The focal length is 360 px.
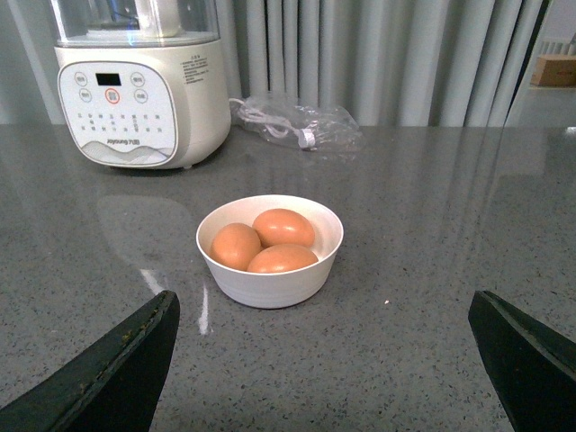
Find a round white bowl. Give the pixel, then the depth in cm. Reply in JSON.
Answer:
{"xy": [271, 286], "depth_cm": 25.5}

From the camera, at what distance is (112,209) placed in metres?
0.425

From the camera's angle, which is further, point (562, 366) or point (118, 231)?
point (118, 231)

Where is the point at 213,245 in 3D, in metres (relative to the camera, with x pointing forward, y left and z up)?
(0.296, 0.062, -0.020)

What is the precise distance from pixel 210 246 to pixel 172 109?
228 mm

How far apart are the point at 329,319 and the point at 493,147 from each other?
50.0 cm

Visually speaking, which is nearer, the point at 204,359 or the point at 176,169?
the point at 204,359

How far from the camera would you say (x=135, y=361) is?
0.249ft

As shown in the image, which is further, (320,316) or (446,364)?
(320,316)

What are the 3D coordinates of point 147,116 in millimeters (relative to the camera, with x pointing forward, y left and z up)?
(445, 177, 130)

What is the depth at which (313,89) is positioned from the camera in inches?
27.59

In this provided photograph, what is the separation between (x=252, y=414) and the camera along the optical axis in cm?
20.7

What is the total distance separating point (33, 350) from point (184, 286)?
111mm

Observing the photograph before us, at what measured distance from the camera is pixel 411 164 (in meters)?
0.540

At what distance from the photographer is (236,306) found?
28.4 cm

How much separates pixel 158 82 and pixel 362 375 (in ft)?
1.263

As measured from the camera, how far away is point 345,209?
1.375 ft

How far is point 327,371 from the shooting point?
23.2 centimetres
